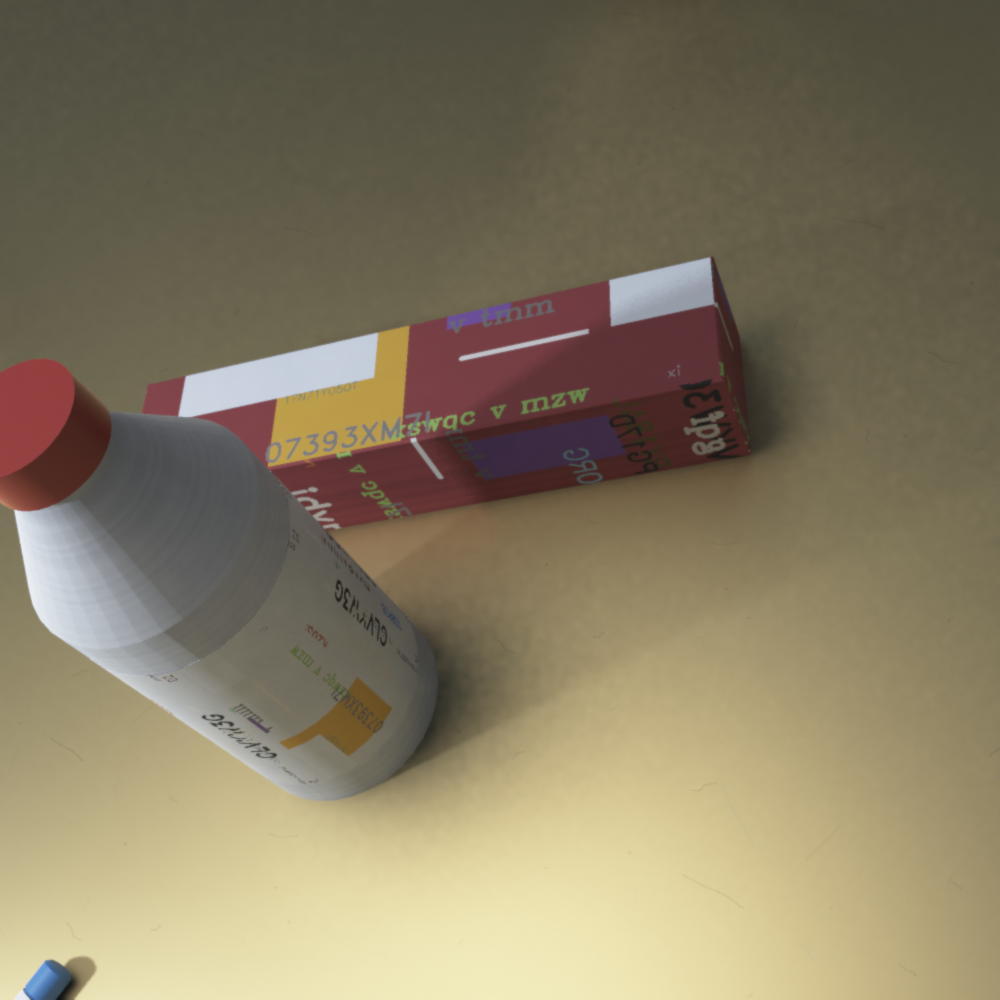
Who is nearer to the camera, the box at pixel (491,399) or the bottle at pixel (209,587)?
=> bottle
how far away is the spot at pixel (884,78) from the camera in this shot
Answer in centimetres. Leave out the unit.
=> 44.2
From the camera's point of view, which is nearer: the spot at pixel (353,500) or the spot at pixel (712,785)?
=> spot at pixel (712,785)
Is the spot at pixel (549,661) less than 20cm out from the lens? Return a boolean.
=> False
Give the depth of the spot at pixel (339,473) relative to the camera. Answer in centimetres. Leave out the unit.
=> 39.6
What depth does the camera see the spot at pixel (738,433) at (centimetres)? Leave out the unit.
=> 37.4
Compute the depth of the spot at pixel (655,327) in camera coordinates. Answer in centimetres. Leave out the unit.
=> 36.9
